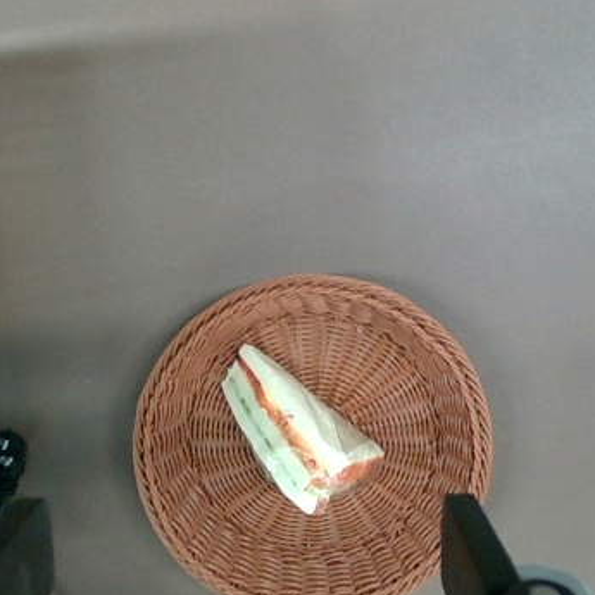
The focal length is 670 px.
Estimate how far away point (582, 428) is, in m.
0.605
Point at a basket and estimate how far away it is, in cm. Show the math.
Position in the image: (199, 549)
Endpoints: (217, 593), (403, 297)
Apparent size = √((403 - 217)² + (593 - 297)²) = 350 px
Physical size ≈ 29.4 cm
Depth = focal length × physical size / apparent size = 670 × 29.4 / 350 = 56.3 cm
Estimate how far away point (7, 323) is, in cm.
58.8
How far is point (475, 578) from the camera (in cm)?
11.9
